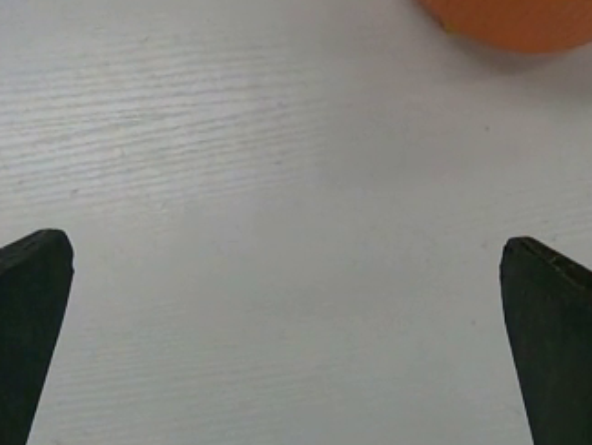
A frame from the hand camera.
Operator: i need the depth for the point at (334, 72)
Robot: ~0.37 metres.
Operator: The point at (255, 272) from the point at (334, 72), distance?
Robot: ~0.11 metres.
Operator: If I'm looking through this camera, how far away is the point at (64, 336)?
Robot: ~0.35 metres.
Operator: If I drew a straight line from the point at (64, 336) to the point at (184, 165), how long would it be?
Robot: ~0.10 metres.
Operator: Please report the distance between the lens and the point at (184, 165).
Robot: ~0.36 metres.
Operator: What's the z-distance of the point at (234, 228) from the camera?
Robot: ~0.36 metres.
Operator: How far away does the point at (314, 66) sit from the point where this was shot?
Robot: ~0.37 metres.
